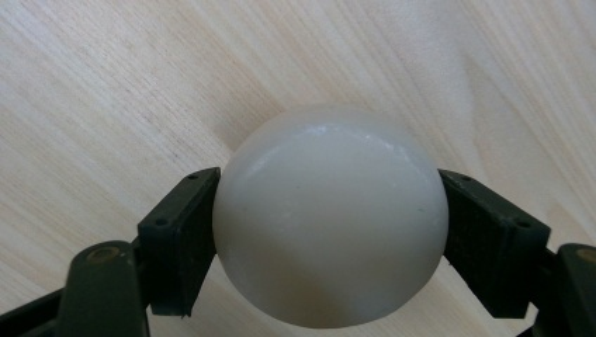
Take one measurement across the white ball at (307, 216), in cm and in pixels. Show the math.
Physical size ≈ 6.3 cm
Endpoints: (214, 216), (447, 216)
Size in pixels = 447 − 214 = 233 px
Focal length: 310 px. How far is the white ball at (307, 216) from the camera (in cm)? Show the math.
Distance = focal length × physical size / size in pixels = 310 × 6.3 / 233 = 8.4 cm
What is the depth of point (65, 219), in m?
0.14
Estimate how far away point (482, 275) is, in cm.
7.4
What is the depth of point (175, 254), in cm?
6.6
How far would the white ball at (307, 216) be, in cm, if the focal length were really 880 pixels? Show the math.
Distance = focal length × physical size / size in pixels = 880 × 6.3 / 233 = 23.8 cm
